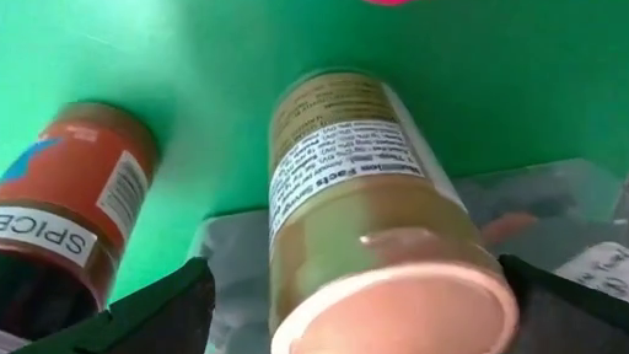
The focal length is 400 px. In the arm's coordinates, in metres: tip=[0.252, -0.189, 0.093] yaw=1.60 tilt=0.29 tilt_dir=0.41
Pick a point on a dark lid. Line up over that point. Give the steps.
Dark lid: at (12, 294)
Going straight down, the gripper lands at: (353, 278)
Offset right in the image ≈ -0.084 m
Offset up in the image ≈ 0.008 m (measured parallel to the ground, though from here the point appears below the landing spot)
Image right, in the arm's axes = (cos(yaw), sin(yaw)) = (cos(1.60), sin(1.60)) = (-0.029, 1.000)
Image up, in the arm's axes = (-sin(yaw), cos(yaw)) = (-1.000, -0.029)
Move = offset right * image right + offset up * image up = -0.084 * (-0.029, 1.000) + 0.008 * (-1.000, -0.029) = (-0.006, -0.084) m
New position = tip + move = (0.252, -0.189) + (-0.006, -0.084) = (0.246, -0.273) m
Distance to move = sqrt((-0.006)^2 + (-0.084)^2) = 0.084 m
Already lined up (within 0.02 m)? 0.084 >= 0.02, so no
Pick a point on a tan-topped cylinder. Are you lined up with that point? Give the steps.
Tan-topped cylinder: at (377, 243)
Going straight down, the gripper lands at: (353, 278)
Offset right in the image ≈ 0.001 m
Offset up in the image ≈ 0.027 m
Image right, in the arm's axes = (cos(yaw), sin(yaw)) = (cos(1.60), sin(1.60)) = (-0.029, 1.000)
Image up, in the arm's axes = (-sin(yaw), cos(yaw)) = (-1.000, -0.029)
Move = offset right * image right + offset up * image up = 0.001 * (-0.029, 1.000) + 0.027 * (-1.000, -0.029) = (-0.027, 0.000) m
New position = tip + move = (0.252, -0.189) + (-0.027, 0.000) = (0.225, -0.189) m
Distance to move = sqrt((-0.027)^2 + 0.000^2) = 0.027 m
Lined up (within 0.02 m)? 0.027 >= 0.02, so no
